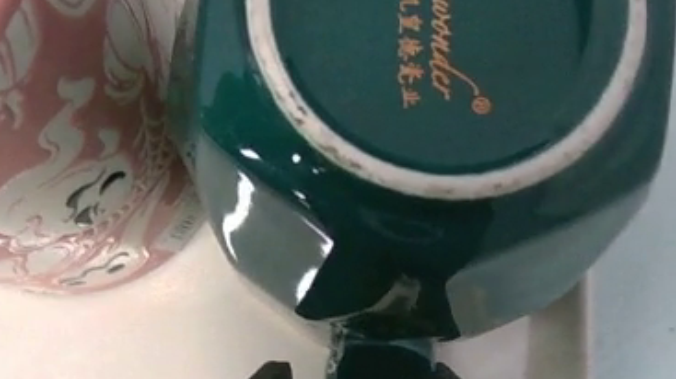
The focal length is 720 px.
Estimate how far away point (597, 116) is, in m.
0.084
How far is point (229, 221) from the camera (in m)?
0.093
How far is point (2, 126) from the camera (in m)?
0.097
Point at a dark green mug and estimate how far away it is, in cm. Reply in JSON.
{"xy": [428, 37], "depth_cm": 8.5}
